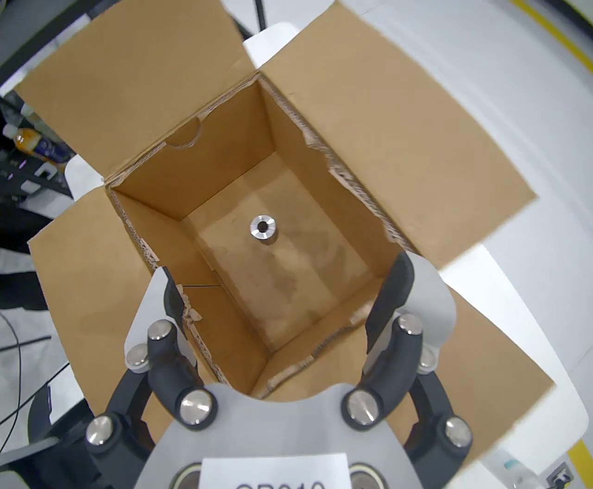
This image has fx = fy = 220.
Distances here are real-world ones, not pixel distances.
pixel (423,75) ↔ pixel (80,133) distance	0.367 meters
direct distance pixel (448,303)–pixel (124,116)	0.331 meters
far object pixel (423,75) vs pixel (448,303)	Pixel (423,75)
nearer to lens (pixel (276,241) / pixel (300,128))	Pixel (300,128)
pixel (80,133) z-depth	0.227 meters
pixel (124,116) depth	0.237 meters
